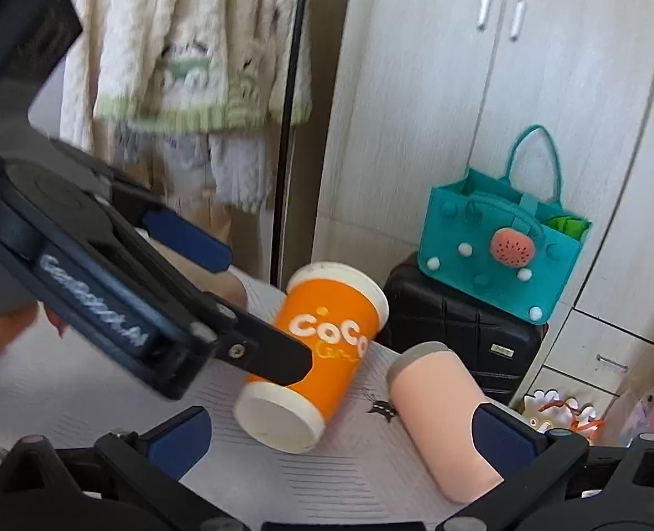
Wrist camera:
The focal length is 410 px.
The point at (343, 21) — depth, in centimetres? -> 101.2
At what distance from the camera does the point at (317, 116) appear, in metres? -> 1.130
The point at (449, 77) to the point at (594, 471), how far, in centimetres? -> 89.9
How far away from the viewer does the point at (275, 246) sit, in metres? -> 0.952
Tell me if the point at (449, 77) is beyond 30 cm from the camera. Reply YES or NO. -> YES
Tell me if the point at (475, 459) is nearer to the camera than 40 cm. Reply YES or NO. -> YES
